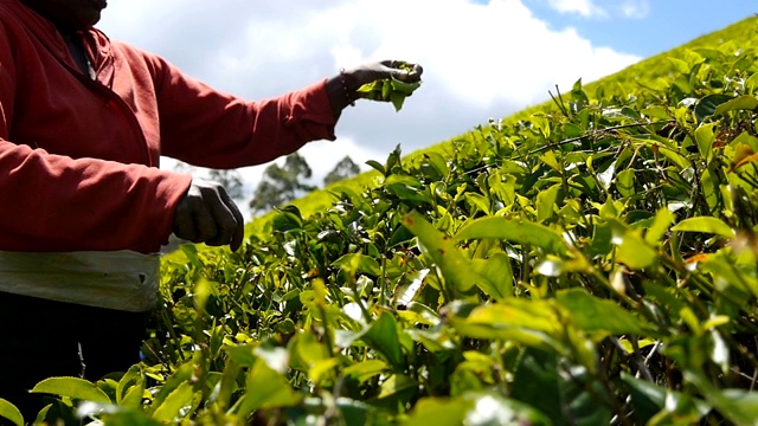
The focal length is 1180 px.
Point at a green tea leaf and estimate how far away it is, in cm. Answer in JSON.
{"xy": [514, 233], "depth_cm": 103.6}
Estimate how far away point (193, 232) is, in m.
1.390
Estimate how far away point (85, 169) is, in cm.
141.2
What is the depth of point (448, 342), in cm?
101.9
